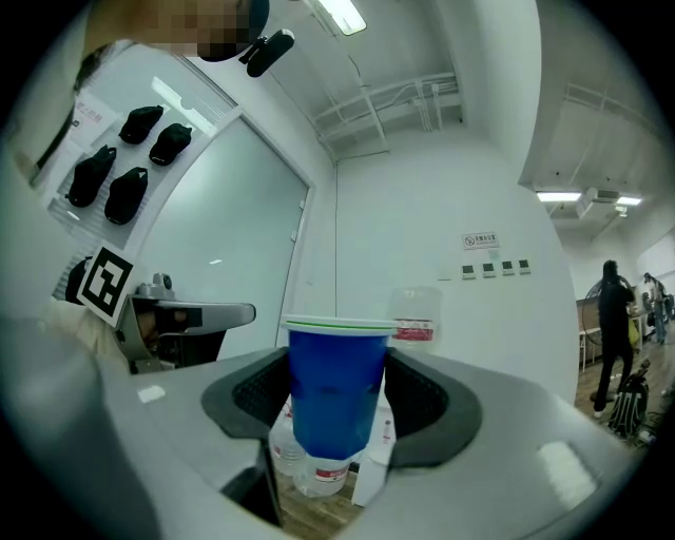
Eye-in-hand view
depth check: the spot at [233, 225] vs the spot at [267, 307], which is farther
Reply in plain English. The spot at [267, 307], by depth.
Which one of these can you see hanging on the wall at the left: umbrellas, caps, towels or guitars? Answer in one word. Caps
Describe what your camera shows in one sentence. A gripper holds a blue cup in a white-walled room, with black caps hanging on the left, large clear bottles behind the cup, and people standing in the background on the right.
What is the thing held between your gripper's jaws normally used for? Holding drinks
how far away is the big bottle @ [415, 313] from the camera in this shot
In cm, please. Reply in plain English. Around 73.0 cm.
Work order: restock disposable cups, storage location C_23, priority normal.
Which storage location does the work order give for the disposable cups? C_23
